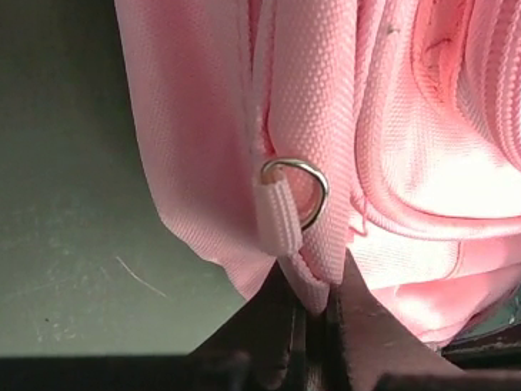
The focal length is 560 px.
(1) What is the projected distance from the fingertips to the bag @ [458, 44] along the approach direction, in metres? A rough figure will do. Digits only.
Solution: 0.02
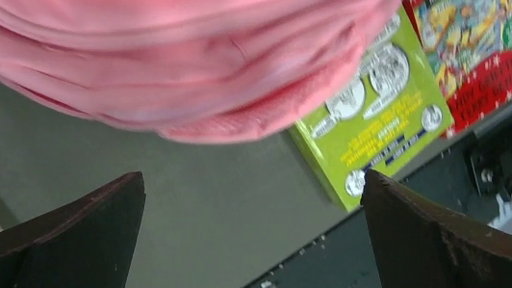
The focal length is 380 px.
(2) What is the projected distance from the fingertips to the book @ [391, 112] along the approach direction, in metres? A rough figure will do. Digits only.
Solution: 0.14
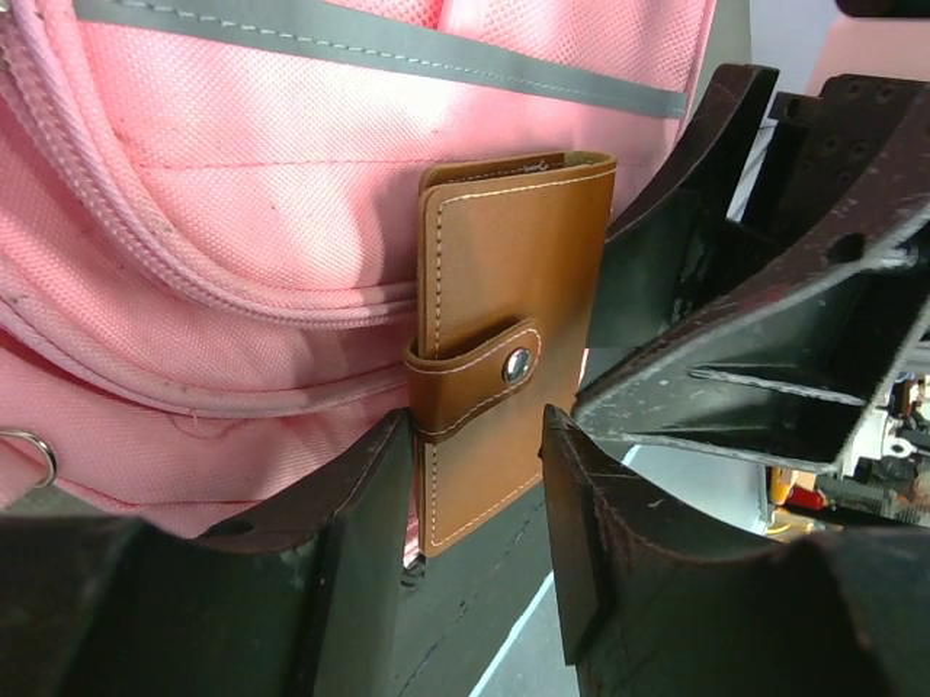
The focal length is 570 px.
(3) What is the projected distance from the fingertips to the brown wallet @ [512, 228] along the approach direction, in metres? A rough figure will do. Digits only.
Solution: 0.03
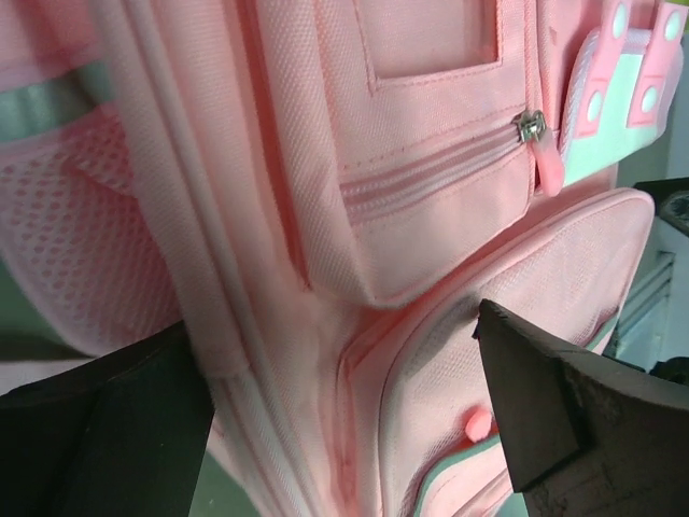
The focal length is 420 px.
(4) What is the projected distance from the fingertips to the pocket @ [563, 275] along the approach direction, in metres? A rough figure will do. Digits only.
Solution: 0.04
